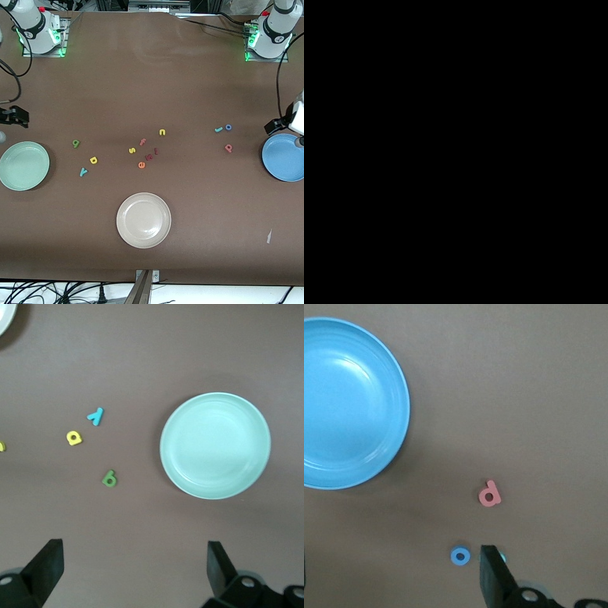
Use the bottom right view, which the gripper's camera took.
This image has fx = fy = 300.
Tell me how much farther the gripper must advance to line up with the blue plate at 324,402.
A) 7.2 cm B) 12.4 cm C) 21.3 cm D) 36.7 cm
C
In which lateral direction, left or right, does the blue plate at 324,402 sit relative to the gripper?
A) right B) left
B
